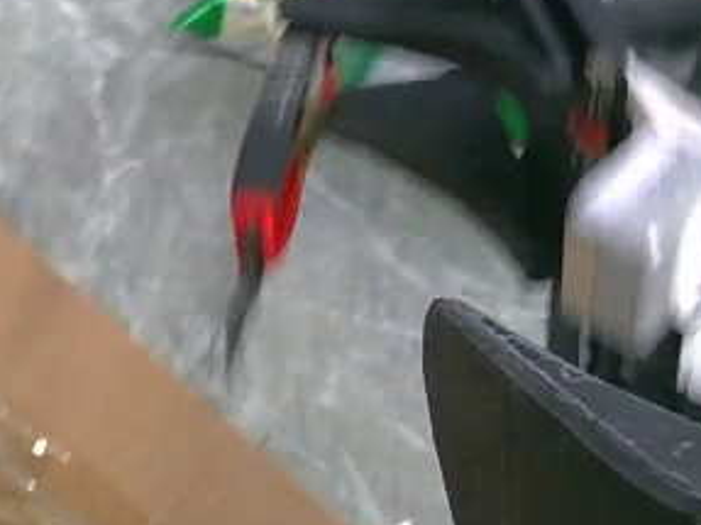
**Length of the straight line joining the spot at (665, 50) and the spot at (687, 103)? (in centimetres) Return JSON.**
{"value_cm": 5.7}

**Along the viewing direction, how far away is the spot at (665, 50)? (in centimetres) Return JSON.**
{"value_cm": 31.3}

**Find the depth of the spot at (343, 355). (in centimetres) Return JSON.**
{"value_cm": 57.5}

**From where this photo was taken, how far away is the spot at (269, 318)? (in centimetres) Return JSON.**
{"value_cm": 56.8}

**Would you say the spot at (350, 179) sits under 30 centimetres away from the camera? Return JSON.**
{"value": false}

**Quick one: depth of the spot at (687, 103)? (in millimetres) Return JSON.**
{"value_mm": 263}

